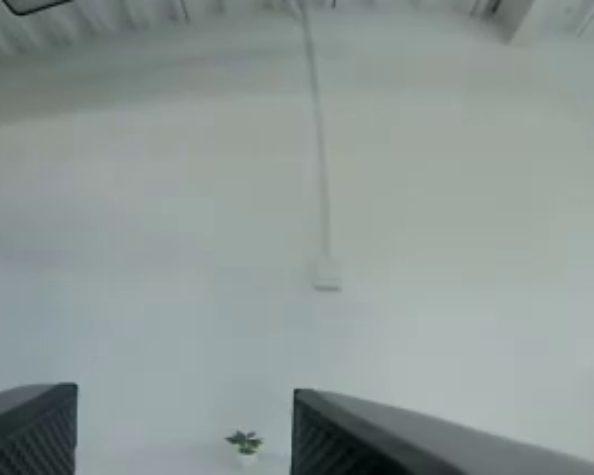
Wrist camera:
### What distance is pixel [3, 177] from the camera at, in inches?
42.9 inches.

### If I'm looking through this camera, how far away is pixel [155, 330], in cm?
99.7 centimeters.

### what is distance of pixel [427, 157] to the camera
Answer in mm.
1229 millimeters.

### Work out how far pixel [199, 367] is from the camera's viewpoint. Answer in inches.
38.6 inches.

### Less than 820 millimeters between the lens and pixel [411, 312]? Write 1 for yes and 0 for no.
0

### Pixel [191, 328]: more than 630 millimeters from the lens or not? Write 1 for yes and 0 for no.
1

